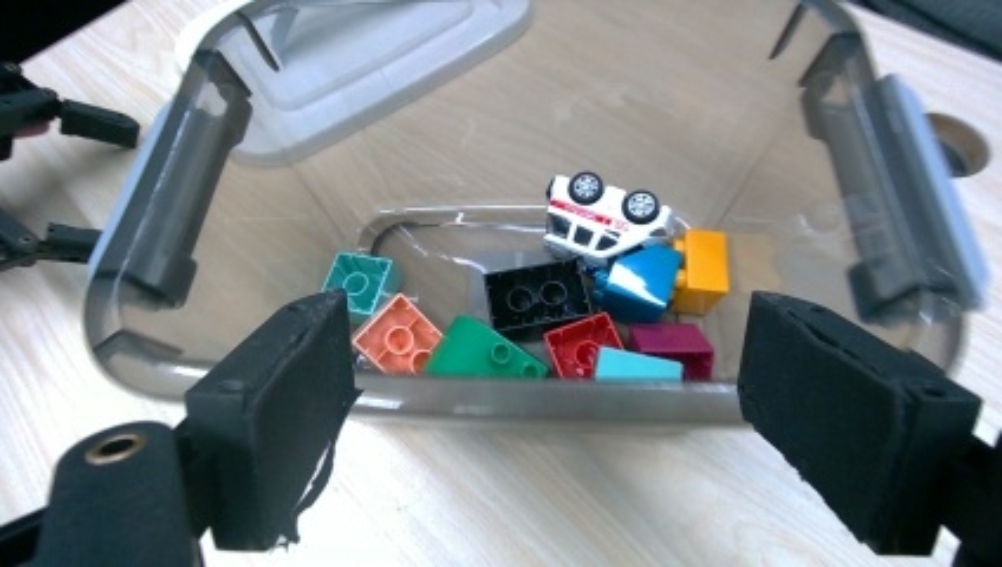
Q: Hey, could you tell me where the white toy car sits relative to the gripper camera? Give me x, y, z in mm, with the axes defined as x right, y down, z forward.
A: (50, -31, 246)
